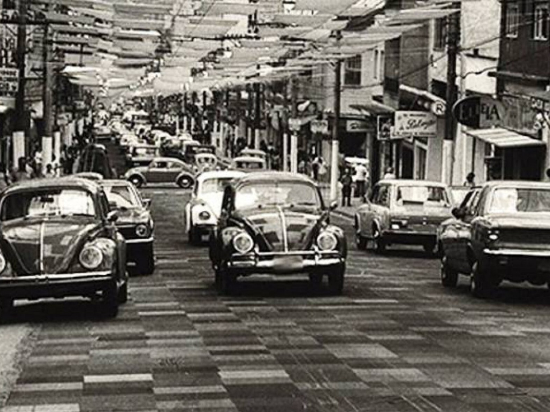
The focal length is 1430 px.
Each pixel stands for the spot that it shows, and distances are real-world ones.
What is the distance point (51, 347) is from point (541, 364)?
5.18 metres

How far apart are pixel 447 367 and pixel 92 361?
136 inches

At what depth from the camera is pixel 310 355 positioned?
14.2 m

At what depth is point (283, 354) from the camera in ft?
46.9

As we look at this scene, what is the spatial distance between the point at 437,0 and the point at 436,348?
18.2 metres

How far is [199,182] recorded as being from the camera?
114ft

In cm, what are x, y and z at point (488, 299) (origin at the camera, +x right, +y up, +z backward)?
(311, -136, -2082)

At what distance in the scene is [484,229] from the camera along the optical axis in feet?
65.8

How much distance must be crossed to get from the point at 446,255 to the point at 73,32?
1852 cm

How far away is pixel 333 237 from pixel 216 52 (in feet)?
105

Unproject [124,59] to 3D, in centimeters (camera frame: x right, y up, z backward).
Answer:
(-511, 497, -4841)

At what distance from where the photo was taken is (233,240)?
67.1 ft

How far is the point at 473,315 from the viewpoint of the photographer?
18391mm

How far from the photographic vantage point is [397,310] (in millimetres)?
18713

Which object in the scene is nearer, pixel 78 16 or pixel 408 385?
pixel 408 385

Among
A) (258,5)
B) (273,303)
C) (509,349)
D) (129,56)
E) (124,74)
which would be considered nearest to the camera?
(509,349)

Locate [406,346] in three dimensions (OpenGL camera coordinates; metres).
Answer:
(1.38, -1.47, -14.99)

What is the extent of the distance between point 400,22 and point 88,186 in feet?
60.3

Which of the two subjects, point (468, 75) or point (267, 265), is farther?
point (468, 75)

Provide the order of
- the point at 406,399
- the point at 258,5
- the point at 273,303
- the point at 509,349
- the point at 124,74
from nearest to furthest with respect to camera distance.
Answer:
the point at 406,399 → the point at 509,349 → the point at 273,303 → the point at 258,5 → the point at 124,74

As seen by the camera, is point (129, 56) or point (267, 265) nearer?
point (267, 265)

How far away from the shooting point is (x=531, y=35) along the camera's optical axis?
140ft

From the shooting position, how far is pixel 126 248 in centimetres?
2300
